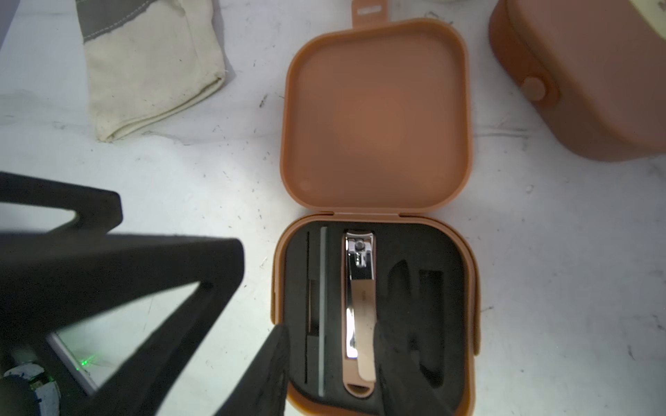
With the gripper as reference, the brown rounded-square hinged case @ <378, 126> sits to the right.
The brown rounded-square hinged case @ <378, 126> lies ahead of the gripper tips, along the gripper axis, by 81 mm.
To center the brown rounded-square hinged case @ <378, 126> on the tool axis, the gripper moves 28 mm to the right and 64 mm up.
